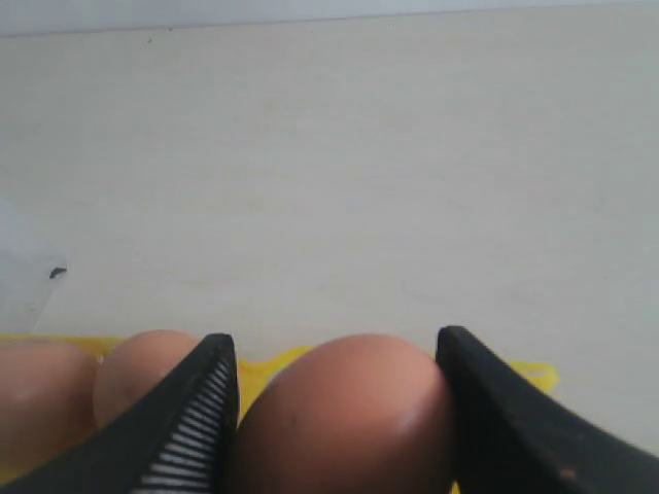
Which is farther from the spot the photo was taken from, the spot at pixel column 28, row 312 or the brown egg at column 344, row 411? The spot at pixel column 28, row 312.
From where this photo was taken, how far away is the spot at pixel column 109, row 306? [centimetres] 24.9 cm.
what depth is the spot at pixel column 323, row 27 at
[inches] 14.0 in.
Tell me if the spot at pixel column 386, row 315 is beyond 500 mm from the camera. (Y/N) N.
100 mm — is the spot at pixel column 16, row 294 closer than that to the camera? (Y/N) N.
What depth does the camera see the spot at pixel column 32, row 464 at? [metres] 0.160 m.
